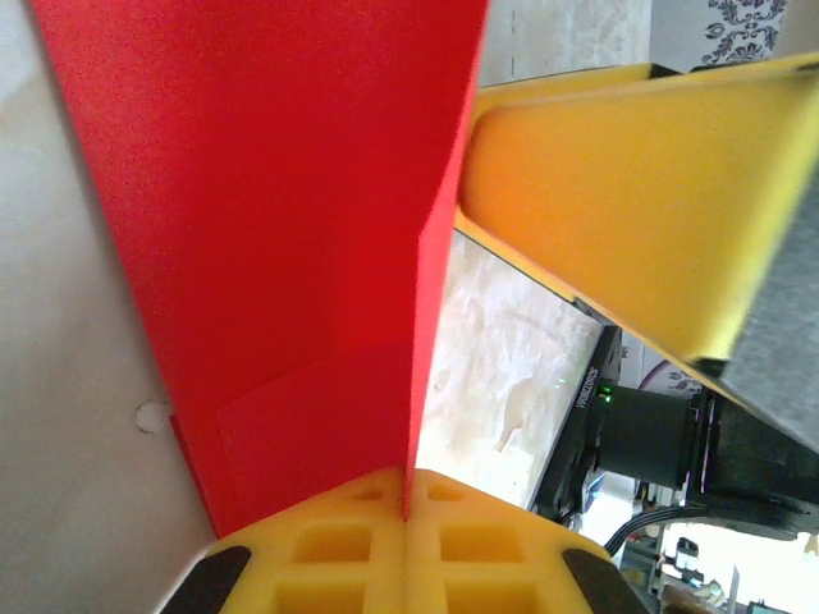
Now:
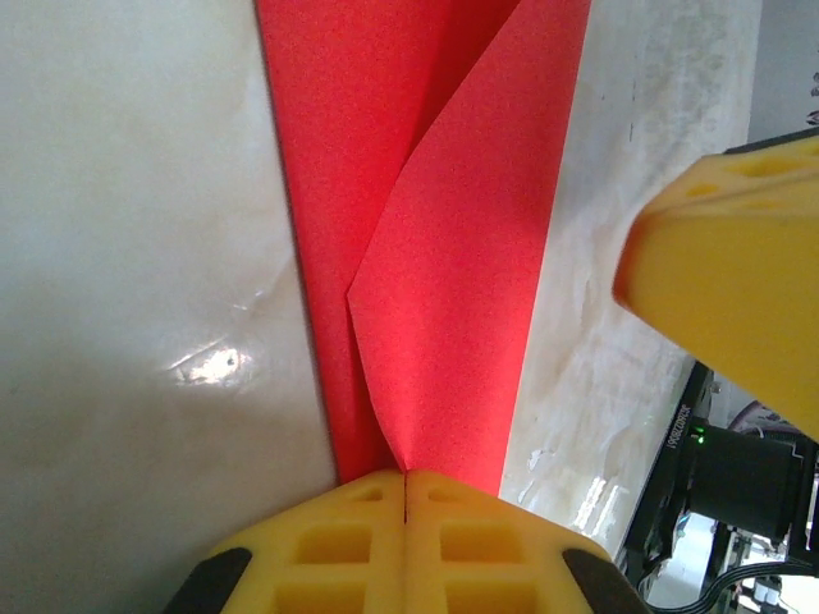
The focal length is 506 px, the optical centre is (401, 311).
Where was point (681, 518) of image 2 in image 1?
[593, 477]
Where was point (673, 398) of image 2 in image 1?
[582, 360]
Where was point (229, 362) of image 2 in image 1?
out of view
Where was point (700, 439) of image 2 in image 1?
[607, 398]
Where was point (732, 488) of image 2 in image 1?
[636, 442]
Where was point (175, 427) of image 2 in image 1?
out of view
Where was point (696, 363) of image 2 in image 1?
[605, 329]
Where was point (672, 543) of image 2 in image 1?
[582, 498]
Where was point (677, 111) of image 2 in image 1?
[567, 60]
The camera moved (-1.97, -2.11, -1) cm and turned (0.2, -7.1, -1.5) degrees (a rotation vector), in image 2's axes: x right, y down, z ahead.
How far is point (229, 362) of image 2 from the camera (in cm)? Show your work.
Match in image 1: out of view, so can't triangulate
Estimated depth ≈ 6.7 cm
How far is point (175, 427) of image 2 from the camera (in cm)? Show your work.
Match in image 1: out of view, so can't triangulate
Estimated depth ≈ 6.2 cm
